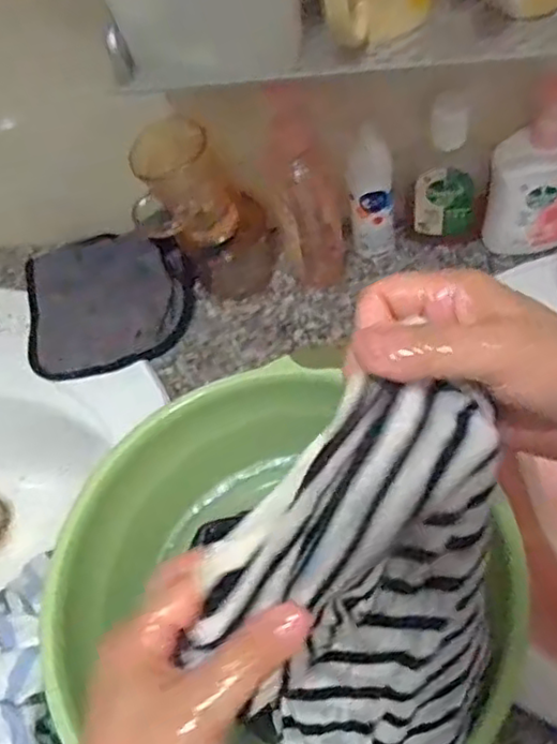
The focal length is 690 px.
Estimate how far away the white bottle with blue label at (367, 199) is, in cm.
68.2
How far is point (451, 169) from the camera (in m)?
0.66
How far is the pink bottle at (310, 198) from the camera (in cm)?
64.7
